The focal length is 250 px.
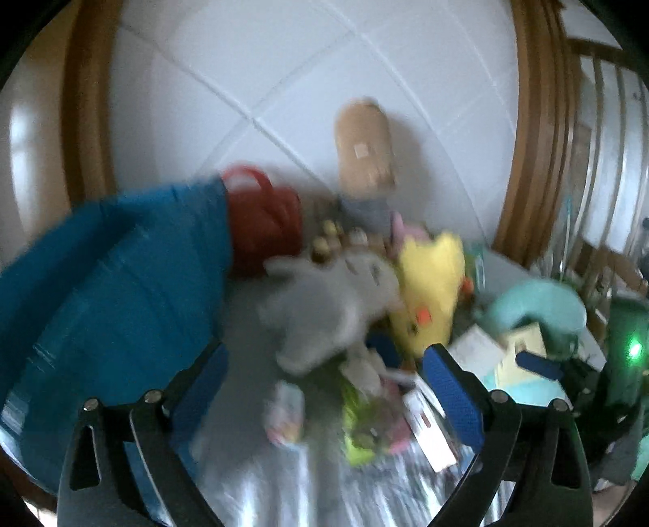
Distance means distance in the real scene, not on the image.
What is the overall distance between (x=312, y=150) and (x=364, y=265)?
1.433 feet

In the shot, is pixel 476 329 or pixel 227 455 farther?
pixel 476 329

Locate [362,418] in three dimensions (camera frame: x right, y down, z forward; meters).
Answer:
(0.055, 0.206, 0.307)

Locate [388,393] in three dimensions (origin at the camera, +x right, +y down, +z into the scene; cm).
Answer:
(9.4, 17.6, 32.8)

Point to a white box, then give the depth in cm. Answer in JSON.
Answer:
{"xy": [474, 348], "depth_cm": 33.1}

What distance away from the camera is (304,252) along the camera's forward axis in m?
0.674

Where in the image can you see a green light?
(632, 348)

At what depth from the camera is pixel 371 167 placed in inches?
21.72

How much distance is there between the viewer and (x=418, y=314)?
387mm

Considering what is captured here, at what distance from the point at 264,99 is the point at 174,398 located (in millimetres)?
712

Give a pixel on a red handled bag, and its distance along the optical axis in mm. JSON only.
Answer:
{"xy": [263, 219], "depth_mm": 578}

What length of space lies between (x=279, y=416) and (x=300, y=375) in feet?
0.465

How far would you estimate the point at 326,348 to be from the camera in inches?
14.12

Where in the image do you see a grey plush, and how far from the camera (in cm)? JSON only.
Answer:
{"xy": [324, 300], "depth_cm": 37.7}

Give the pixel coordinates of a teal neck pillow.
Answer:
(539, 308)

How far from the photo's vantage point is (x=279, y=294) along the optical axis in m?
0.434

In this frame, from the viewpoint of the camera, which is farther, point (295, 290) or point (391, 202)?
point (391, 202)

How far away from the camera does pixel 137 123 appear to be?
1.501 feet

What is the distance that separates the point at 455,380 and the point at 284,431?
0.851 ft

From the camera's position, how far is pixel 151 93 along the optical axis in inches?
16.73

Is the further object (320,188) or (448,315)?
(320,188)

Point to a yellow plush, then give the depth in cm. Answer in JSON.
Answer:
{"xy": [430, 292], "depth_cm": 39.0}

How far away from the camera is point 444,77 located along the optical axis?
589 mm
